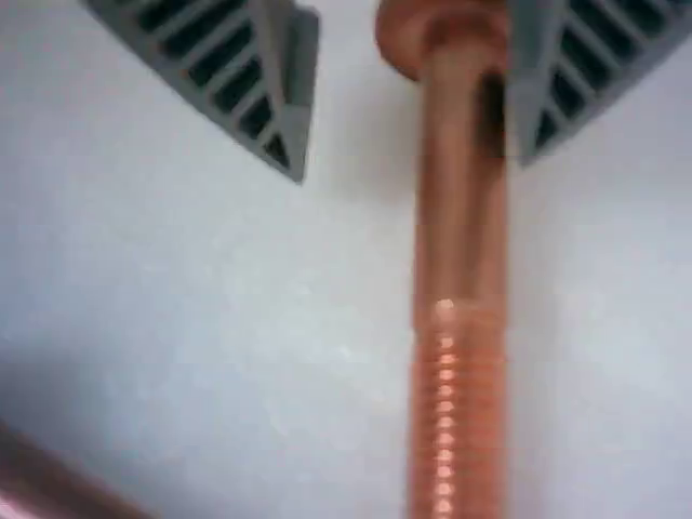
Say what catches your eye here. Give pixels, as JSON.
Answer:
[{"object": "copper bolt", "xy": [460, 324]}]

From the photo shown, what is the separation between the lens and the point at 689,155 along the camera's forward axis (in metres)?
0.13
